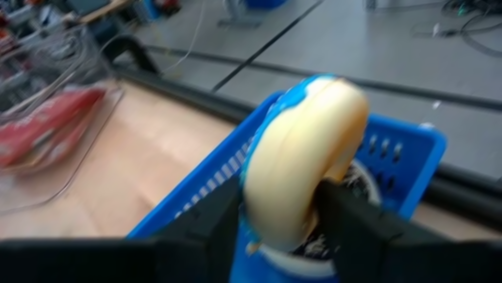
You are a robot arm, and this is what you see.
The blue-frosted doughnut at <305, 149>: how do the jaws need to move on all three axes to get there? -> Right 0.8 centimeters; up 2.3 centimeters; back 1.6 centimeters.
